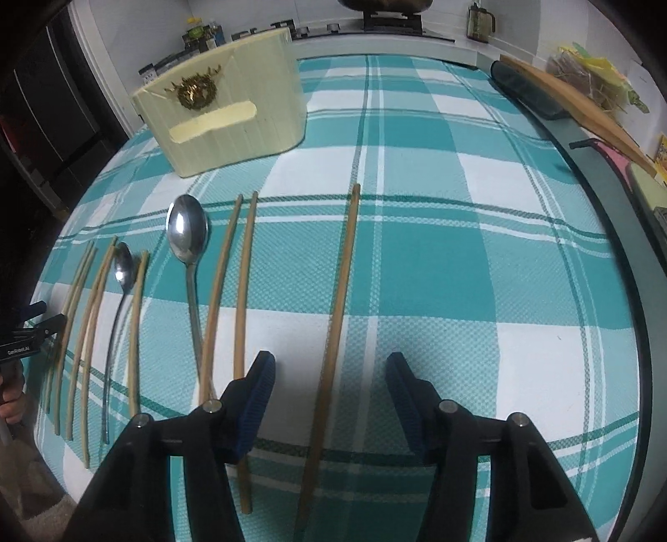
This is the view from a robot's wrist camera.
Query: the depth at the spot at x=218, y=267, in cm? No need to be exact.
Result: 17 centimetres or so.
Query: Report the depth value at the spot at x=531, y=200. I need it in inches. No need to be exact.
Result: 7 inches.
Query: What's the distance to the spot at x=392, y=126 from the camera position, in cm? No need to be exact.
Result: Close to 23 centimetres.
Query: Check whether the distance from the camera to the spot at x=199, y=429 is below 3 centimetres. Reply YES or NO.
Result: NO
